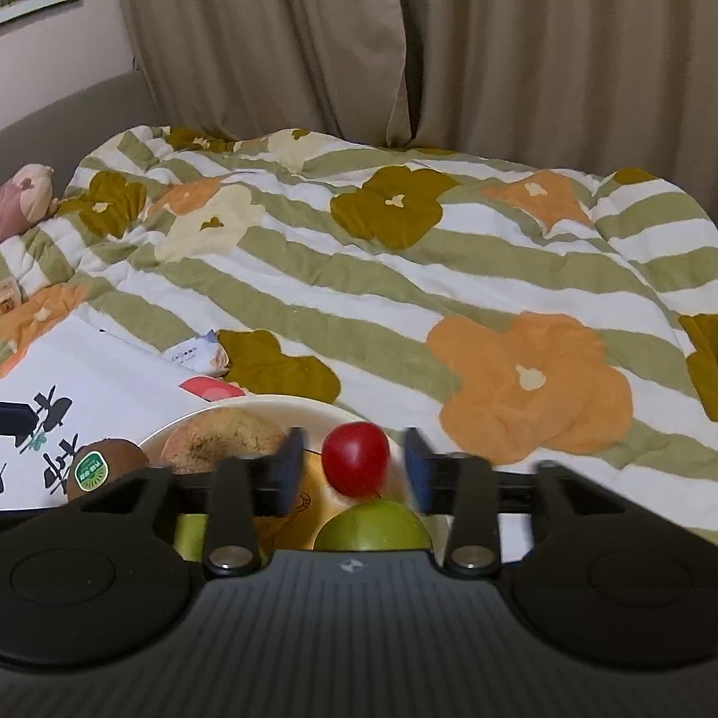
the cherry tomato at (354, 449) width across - 24 millimetres
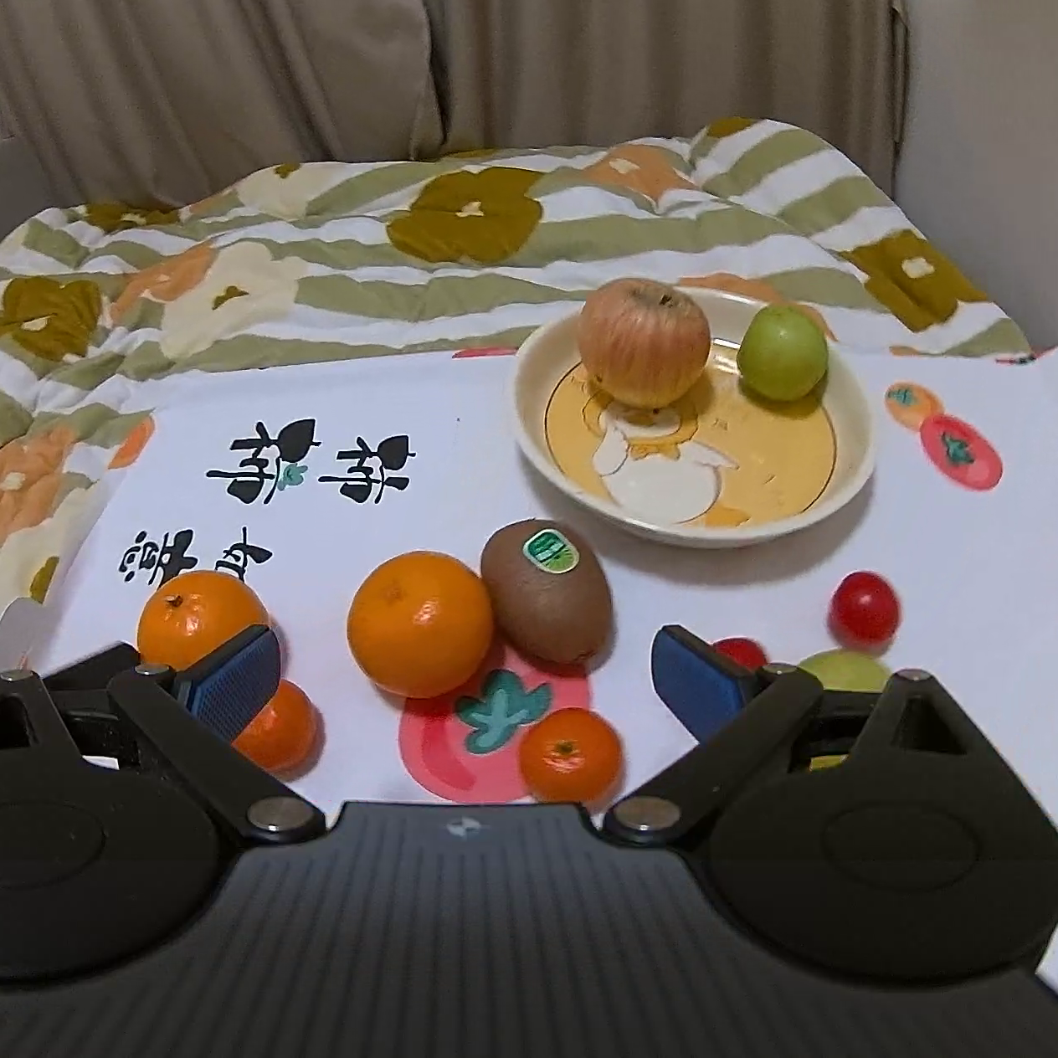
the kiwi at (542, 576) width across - 46 millimetres
